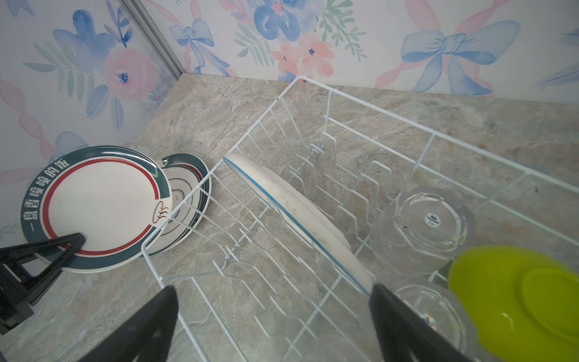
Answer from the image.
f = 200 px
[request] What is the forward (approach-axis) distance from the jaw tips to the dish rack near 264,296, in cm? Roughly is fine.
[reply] 14 cm ahead.
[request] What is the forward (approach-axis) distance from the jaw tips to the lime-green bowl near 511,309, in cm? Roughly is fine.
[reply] 5 cm ahead.
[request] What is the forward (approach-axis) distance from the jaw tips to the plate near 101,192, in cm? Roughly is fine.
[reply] 22 cm ahead.
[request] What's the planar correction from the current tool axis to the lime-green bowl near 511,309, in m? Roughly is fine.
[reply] It's 0.22 m to the right and 0.09 m down in the gripper's frame.
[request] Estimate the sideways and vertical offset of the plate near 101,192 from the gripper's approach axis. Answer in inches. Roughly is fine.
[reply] To center the plate near 101,192 on the tool axis, the gripper moves 11 in to the left and 3 in down.
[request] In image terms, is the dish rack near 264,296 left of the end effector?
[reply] yep
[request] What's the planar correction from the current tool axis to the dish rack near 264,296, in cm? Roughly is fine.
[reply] Aligning the claw with the dish rack near 264,296 in the gripper's frame takes 1 cm to the left and 19 cm down.
